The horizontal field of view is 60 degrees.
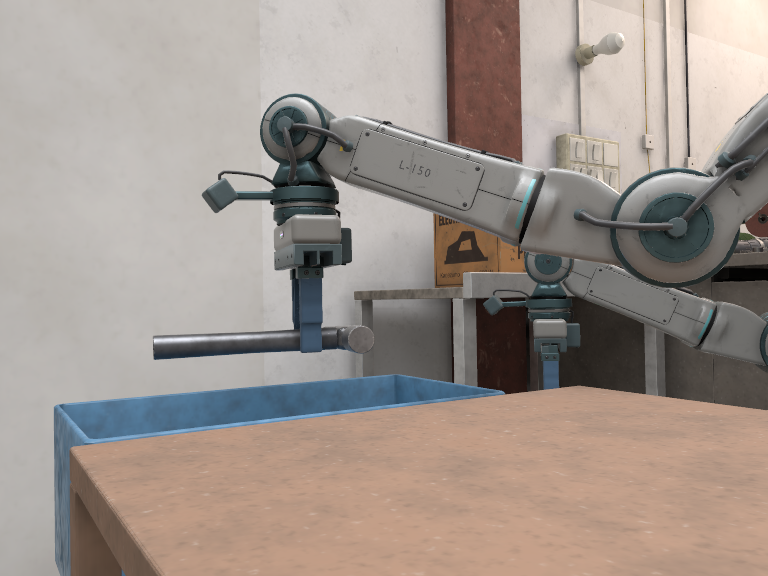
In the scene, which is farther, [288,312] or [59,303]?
[288,312]

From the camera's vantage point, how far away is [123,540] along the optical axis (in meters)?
0.249

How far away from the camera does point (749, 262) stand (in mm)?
1306

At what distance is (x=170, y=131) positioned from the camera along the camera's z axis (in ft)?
4.336

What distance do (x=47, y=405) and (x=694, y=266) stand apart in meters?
1.102

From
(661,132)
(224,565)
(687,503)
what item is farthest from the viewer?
(661,132)

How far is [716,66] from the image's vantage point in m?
2.321

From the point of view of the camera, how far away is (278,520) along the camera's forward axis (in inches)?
9.79

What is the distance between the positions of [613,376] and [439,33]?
3.139 feet

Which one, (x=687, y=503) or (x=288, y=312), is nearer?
(x=687, y=503)

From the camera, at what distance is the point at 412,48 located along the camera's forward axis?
1636 millimetres

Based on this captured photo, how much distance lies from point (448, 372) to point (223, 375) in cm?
58.0

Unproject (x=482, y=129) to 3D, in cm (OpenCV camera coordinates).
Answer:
(25.2, -40.6, 170.5)

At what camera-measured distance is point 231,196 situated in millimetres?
637

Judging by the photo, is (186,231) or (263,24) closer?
(186,231)

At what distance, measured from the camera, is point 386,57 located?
1596 mm

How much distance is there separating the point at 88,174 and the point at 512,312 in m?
1.057

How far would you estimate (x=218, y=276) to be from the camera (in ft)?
4.483

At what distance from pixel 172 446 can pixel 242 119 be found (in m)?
1.129

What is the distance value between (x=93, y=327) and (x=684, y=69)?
6.557ft

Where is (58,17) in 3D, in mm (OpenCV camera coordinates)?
(-596, -495, 1219)

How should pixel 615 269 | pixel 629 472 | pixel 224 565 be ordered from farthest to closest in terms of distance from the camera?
pixel 615 269 > pixel 629 472 > pixel 224 565

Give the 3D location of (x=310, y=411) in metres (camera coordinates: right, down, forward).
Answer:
(-0.091, 0.153, 0.826)
